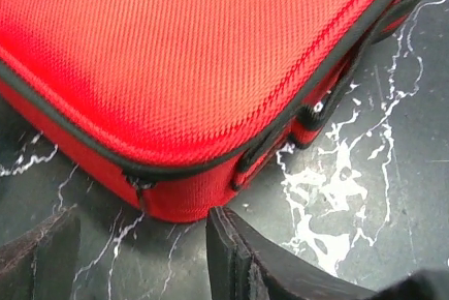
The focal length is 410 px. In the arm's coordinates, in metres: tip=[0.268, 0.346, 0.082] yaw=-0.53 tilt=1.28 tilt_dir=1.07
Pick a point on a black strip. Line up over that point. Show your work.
Black strip: pixel (149, 172)
Where the gripper would land: (156, 249)
Error right in the picture ≈ 0.005 m
Error up in the picture ≈ 0.006 m
Picture right, in the arm's axes = (cos(yaw), sin(yaw)) = (cos(-0.53), sin(-0.53)) = (0.863, -0.506)
Picture up, in the arm's axes = (-sin(yaw), cos(yaw)) = (0.506, 0.863)
Move = error right · picture right + error up · picture up = 0.005 · (0.863, -0.506) + 0.006 · (0.506, 0.863) = (0.007, 0.003) m
Goal = tip + move = (0.268, 0.346) + (0.007, 0.003) = (0.275, 0.349) m
Length of the move = √(0.007² + 0.003²) = 0.008 m
Lined up already (within 0.02 m)? 0.008 < 0.02, so yes
